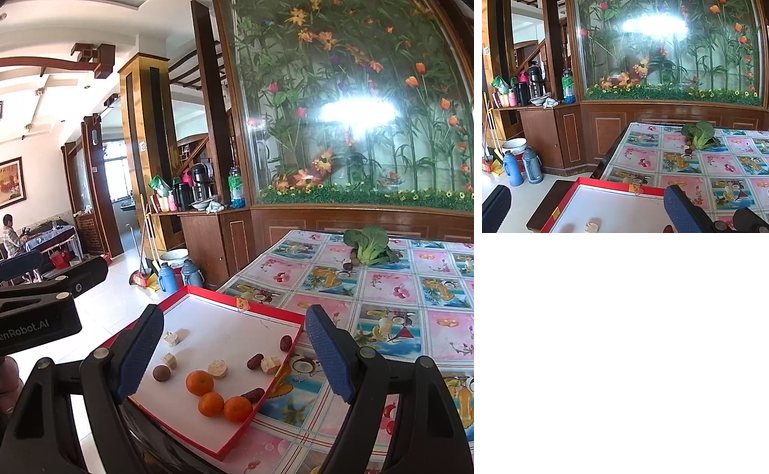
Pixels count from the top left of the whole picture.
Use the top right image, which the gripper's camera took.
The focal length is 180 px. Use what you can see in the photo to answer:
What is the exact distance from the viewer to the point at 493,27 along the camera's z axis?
1.40 m

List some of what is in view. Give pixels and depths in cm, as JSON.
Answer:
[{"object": "fruit-patterned cloth", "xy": [721, 165], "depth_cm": 49.2}, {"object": "green leafy vegetable", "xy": [701, 134], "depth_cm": 58.9}]

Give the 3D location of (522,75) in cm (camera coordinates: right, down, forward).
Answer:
(-102.7, -45.0, 161.6)

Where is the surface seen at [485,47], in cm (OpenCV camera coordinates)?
(-139.8, -79.3, 138.8)

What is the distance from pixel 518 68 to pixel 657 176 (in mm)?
1927

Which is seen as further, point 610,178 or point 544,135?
point 544,135

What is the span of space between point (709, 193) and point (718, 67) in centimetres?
127.4

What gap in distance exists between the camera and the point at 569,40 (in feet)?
4.55

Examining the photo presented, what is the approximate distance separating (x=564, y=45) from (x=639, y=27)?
0.73 meters

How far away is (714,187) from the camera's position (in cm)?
39.7

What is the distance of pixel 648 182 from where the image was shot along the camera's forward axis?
436mm

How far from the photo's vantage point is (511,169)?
4.337ft

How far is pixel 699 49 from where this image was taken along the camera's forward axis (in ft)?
4.35

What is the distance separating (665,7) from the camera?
1.25m

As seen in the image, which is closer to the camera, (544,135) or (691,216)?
(691,216)

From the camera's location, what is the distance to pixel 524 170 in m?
1.49

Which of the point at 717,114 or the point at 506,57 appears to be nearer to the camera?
the point at 717,114

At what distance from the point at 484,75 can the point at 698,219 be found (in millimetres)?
2134
